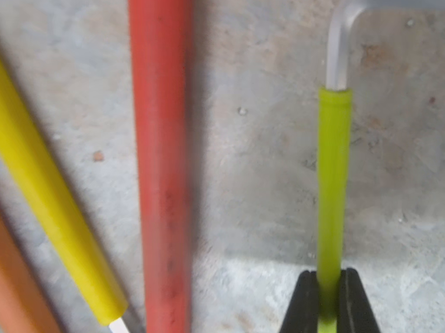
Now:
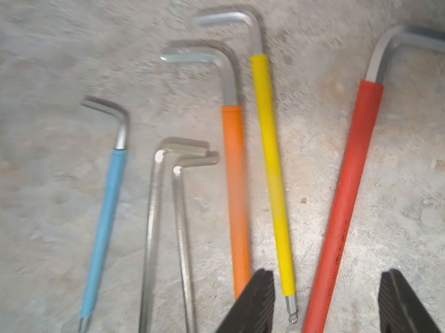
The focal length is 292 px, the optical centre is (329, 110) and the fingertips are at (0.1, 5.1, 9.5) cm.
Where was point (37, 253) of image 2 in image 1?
out of view
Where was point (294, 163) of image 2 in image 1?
[50, 80]
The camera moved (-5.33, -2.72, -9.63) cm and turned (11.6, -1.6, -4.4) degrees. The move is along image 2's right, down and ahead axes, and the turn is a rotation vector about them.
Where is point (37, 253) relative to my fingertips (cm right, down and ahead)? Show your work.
In image 1: out of view, so can't triangulate
Depth: about 18.6 cm
Right of the camera: about -18.6 cm
Down from the camera: about 8.5 cm
From the fingertips = (right, down, depth) - fingertips = (-18.6, 8.5, 18.6) - (0.1, 5.1, 9.5) = (-18.7, 3.4, 9.1) cm
Between the fingers? no
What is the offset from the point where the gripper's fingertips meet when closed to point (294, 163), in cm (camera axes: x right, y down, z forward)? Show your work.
In image 1: (50, 80)
Lens distortion: small
With the camera's turn undone = (50, 80) rotated by (-11.6, 1.6, 4.4) degrees = (68, 119)
Parallax in x = 68 - 294 = -226 px
Pixels from centre = 68 - 329 = -261 px
Depth = (focal length * move right - pixels from centre * move ahead) / parallax = (292 * (-5.33) - (-261) * (-9.63)) / (-226) = (-1556.36 - 2513.43) / (-226) = -4069.79 / (-226) = 18.0 cm
Right of the camera: about -2.1 cm
Down from the camera: about 3.0 cm
From the fingertips = (right, down, depth) - fingertips = (-2.1, 3.0, 18.0) - (0.1, 5.1, 9.5) = (-2.2, -2.1, 8.5) cm
Between the fingers? no
